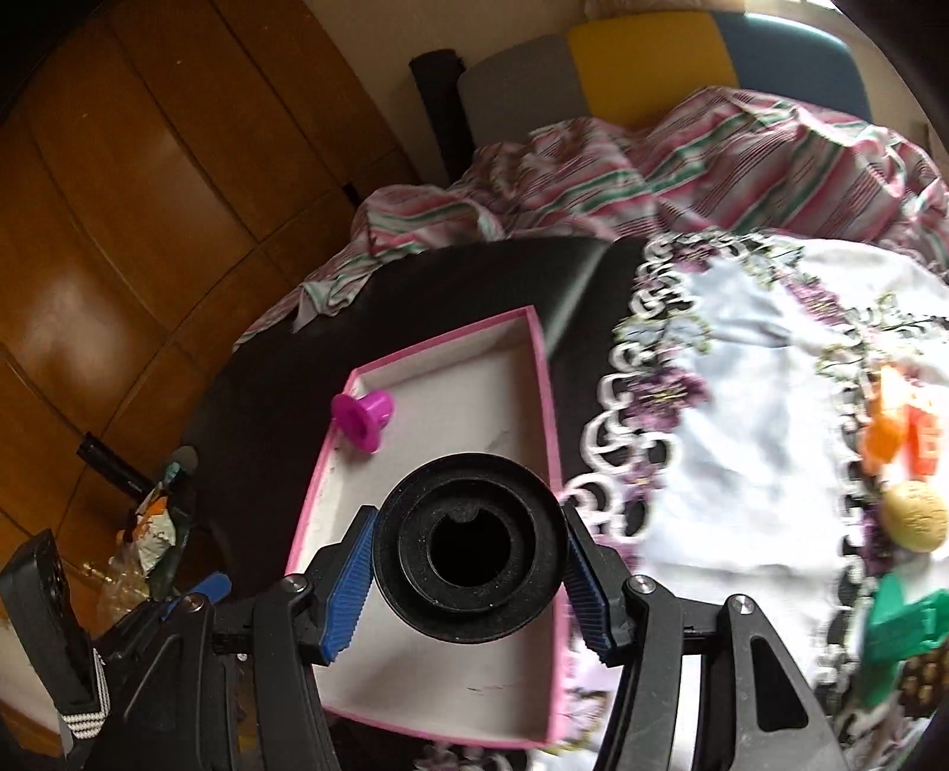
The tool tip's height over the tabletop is 9.1 centimetres.
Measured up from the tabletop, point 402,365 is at 2.2 centimetres.
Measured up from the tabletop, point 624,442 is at 0.0 centimetres.
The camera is 20.1 centimetres above the tabletop.
